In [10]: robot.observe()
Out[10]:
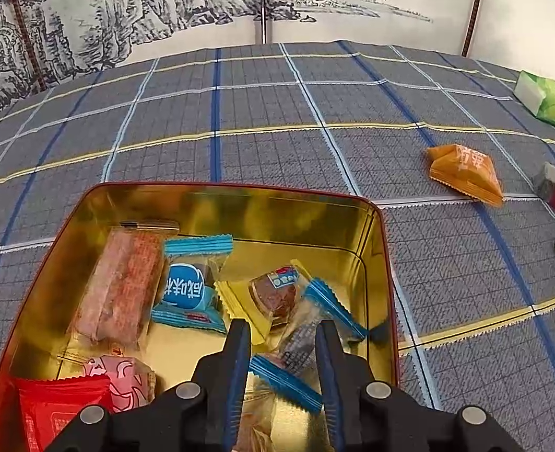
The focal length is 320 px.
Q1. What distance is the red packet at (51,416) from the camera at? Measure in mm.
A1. 99 millimetres.

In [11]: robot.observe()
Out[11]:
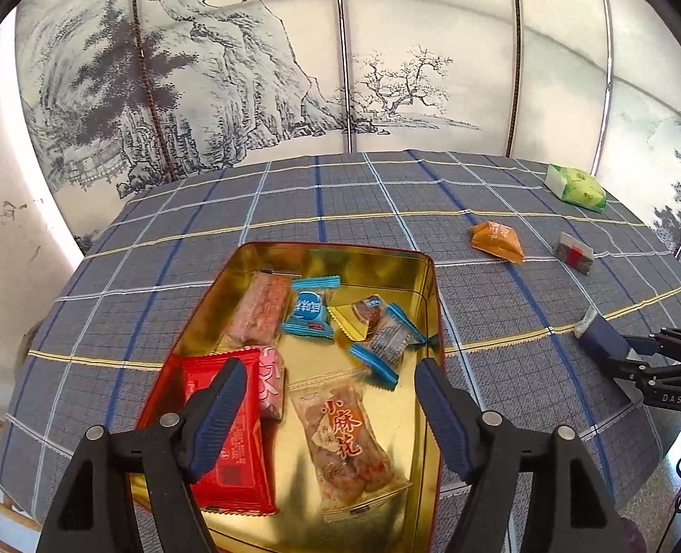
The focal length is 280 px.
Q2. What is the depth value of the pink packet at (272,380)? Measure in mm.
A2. 179 millimetres.

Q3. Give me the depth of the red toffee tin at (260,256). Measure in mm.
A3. 264 millimetres.

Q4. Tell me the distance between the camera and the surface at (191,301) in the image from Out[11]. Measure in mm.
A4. 273 millimetres.

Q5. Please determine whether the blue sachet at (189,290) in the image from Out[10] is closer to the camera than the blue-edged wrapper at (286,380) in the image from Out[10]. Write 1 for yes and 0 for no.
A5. 0

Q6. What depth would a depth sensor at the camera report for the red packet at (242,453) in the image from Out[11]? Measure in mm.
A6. 139 millimetres.

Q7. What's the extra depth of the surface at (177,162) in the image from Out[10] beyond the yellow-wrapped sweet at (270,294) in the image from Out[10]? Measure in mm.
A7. 114 millimetres.

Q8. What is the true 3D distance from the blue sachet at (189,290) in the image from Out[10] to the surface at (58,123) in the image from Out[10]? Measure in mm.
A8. 362 millimetres.

